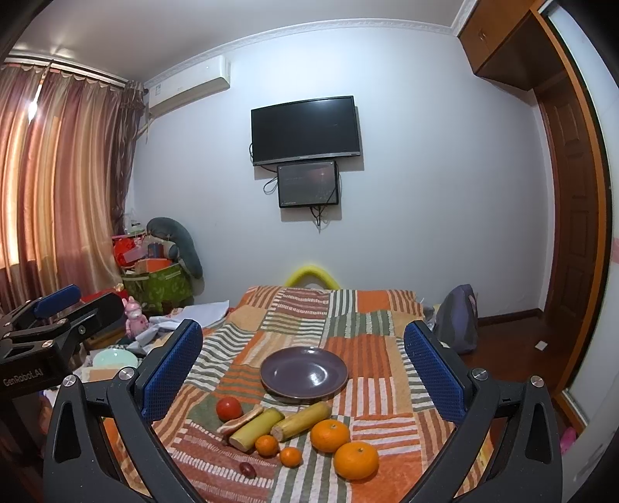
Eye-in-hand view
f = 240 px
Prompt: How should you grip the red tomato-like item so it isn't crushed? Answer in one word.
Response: Gently

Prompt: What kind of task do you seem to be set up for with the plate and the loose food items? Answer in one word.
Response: Sorting

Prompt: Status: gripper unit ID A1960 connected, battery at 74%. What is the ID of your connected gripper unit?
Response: The connected gripper unit's ID is A1960.

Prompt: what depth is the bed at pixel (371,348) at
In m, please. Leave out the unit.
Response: 0.58

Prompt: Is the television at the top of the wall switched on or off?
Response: The television appears to be off, as its screen is dark.

